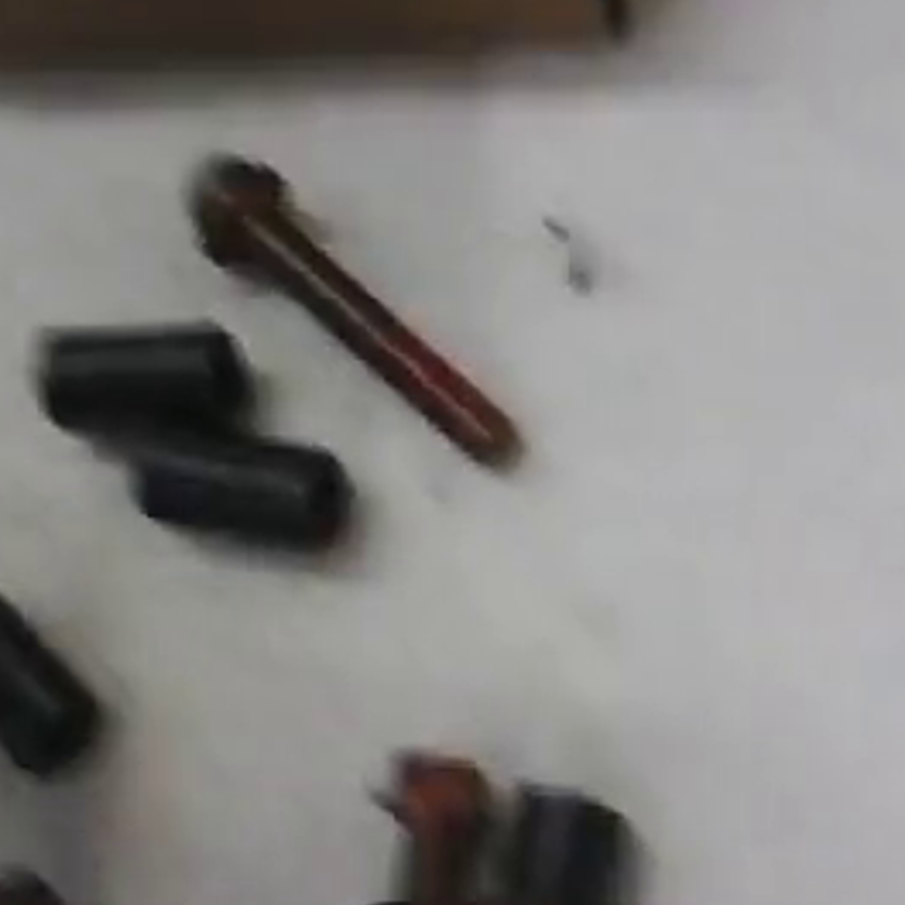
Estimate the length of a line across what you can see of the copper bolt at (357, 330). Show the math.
Real size ≈ 6.5 cm
Opposite edges: (198, 171), (492, 464)
Apparent size = √((492 − 198)² + (464 − 171)²) = 415 px
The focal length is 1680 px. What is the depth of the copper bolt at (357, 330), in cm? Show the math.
Distance = focal length × real size / apparent size = 1680 × 6.5 / 415 = 26.3 cm
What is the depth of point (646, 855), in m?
0.242
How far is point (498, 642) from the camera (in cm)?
25.1
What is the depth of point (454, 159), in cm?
26.6
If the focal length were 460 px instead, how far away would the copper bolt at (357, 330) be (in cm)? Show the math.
Distance = focal length × real size / apparent size = 460 × 6.5 / 415 = 7.2 cm
